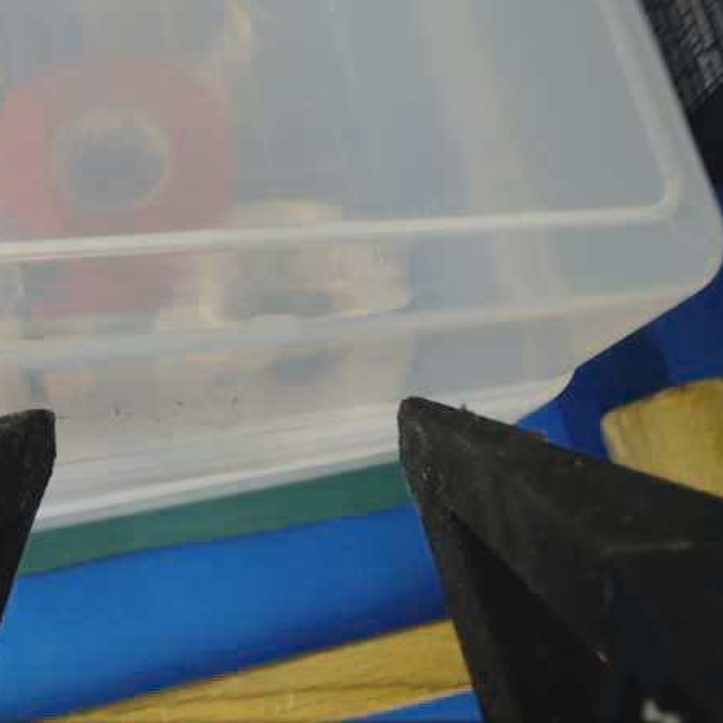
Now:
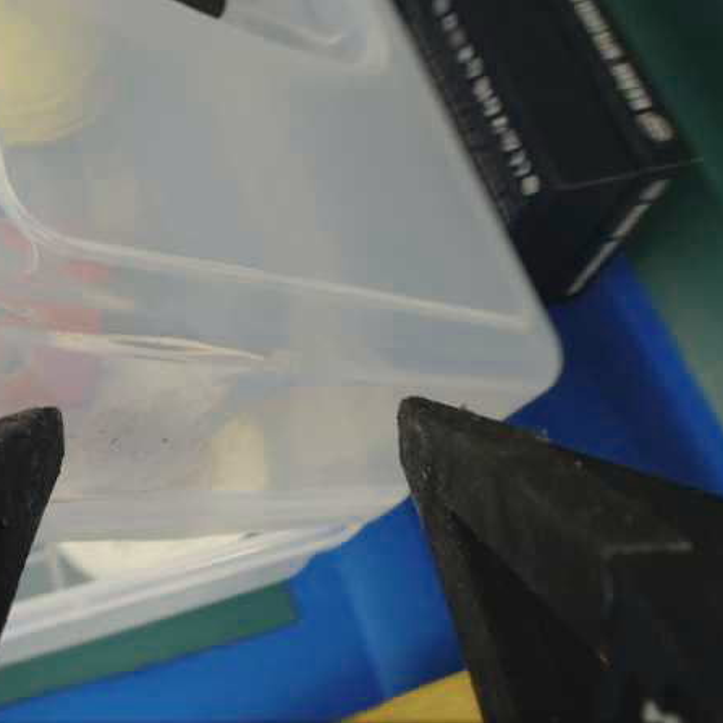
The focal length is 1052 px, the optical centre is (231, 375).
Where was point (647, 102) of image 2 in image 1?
out of view
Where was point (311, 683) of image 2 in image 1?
[421, 567]
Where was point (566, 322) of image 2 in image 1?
out of view
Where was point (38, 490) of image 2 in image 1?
on the gripper
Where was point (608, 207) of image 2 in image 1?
out of view
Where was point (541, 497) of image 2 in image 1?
on the gripper
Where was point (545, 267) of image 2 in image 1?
out of view
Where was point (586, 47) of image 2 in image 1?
out of view
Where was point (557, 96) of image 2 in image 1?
out of view
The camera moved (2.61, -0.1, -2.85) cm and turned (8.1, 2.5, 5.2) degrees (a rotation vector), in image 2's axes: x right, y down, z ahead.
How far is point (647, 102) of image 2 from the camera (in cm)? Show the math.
Same point in image 1: out of view, so can't triangulate
Estimated depth ≈ 32.0 cm
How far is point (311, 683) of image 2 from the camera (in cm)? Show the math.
Same point in image 1: (421, 567)
Lens distortion: small
With the camera's turn undone = (421, 567) rotated by (-8.1, -2.5, -5.2) degrees = (404, 707)
Disparity in x = 404 − 311 = 93 px
Pixels from centre = 404 − 231 = 173 px
Depth = (focal length × move right − pixels from centre × move ahead) ÷ disparity = (1052 × 2.61 − 173 × (-2.85)) ÷ 93 = (2745.72 − (-493.05)) ÷ 93 = 3238.77 ÷ 93 = 34.8 cm
